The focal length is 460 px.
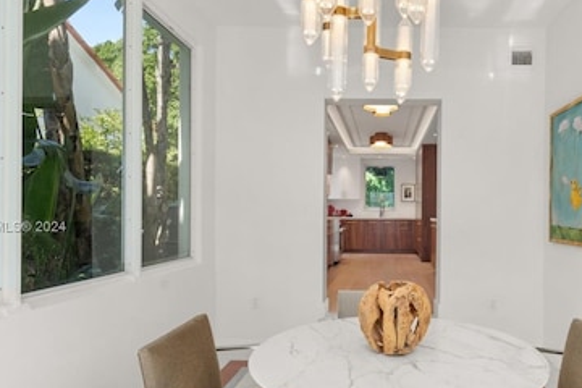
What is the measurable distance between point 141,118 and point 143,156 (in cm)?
24

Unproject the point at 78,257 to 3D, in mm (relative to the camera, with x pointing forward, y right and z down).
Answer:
(2663, -1081, 348)

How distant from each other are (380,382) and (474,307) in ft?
9.92

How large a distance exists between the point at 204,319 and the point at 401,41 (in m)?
1.61

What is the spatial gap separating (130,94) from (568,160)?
3148 millimetres

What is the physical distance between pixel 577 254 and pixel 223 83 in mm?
3392

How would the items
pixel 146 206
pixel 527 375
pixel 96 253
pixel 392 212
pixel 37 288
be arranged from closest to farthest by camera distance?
pixel 527 375, pixel 37 288, pixel 96 253, pixel 146 206, pixel 392 212

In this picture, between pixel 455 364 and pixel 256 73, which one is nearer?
pixel 455 364

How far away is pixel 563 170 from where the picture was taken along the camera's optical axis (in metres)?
3.40

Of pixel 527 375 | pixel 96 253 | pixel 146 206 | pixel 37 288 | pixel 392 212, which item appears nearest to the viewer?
pixel 527 375

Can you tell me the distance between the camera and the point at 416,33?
4.27 metres

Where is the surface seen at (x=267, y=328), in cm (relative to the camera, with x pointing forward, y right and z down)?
(434, -19, 127)

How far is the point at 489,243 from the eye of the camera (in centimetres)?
402

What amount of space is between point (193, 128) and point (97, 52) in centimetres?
137

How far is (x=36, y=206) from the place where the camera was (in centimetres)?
235

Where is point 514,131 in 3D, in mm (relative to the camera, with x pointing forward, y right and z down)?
(4022, 2081, -582)

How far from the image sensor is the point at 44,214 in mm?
2401

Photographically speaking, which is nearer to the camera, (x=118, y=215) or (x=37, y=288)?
(x=37, y=288)

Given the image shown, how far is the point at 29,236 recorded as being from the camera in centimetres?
230

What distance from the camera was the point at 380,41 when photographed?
4258 mm

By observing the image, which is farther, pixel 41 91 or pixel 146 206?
pixel 146 206

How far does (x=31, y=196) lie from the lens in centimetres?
232

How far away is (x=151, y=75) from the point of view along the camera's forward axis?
3516 mm
